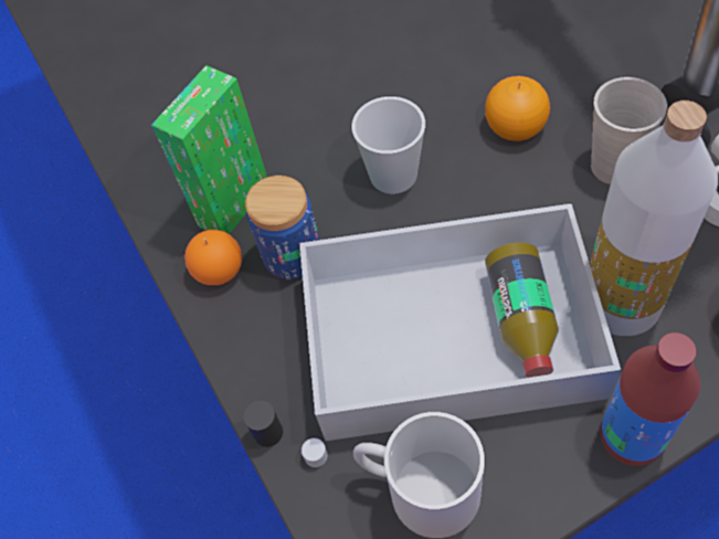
Input: Depth-wise, which is further back, point x=102, y=128 or the cylinder seen at x=263, y=423?
Output: point x=102, y=128
Input: Please report the distance between the lens and the bottle seen at x=522, y=305. Use cm.
Output: 87.8 centimetres
Input: For this image, determine the depth of the box seen at x=211, y=149. Use cm.
Output: 92.6 centimetres
Input: Using depth, how far is the bottle seen at x=522, y=305 from the box seen at x=211, y=149? Use cm.
Output: 37.3 centimetres
Input: How far is point x=453, y=463 from where the picture was taken? Use cm.
Output: 86.0 centimetres
Input: Guess how far point x=456, y=236 is from the lens. Use cm.
Output: 94.5 centimetres
Input: Any idea how far point x=505, y=537 is from point x=384, y=108? Use cm.
Output: 50.2 centimetres
Input: Is point x=484, y=410 in excess of 46 centimetres from the lens? Write 1 for yes and 0 for no.
Output: 1
